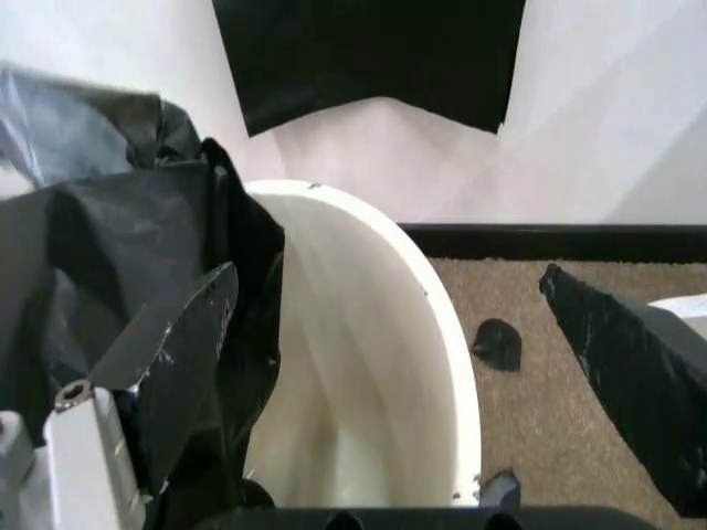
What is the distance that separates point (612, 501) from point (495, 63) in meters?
0.364

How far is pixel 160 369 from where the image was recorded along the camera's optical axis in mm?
77

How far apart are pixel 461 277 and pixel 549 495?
24.0 cm

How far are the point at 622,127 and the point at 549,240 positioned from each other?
143 mm

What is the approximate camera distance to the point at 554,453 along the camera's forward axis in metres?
0.407

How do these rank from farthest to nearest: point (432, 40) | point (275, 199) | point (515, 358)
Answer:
point (515, 358)
point (432, 40)
point (275, 199)

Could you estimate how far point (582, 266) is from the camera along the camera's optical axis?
0.529 meters

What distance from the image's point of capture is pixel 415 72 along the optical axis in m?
0.381

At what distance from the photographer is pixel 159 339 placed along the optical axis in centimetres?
8.0

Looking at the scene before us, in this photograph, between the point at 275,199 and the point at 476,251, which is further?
the point at 476,251

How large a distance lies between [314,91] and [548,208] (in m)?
0.347

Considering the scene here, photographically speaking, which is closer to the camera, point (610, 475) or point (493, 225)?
point (610, 475)

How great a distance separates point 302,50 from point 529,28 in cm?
24.1

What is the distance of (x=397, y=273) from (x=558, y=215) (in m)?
0.390

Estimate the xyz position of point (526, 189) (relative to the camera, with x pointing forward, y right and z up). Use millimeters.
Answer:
(487, 245, 80)

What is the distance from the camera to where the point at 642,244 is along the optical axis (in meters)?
0.511

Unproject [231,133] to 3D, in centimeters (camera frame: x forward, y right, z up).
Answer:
(48.3, -15.7, 13.6)

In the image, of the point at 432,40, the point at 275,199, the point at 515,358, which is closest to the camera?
the point at 275,199

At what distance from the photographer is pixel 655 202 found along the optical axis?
1.566ft

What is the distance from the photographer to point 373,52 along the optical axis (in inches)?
15.21

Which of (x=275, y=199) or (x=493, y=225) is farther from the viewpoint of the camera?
(x=493, y=225)

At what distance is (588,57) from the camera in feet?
1.257

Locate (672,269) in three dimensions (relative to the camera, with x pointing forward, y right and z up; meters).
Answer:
(0.512, 0.473, -0.004)
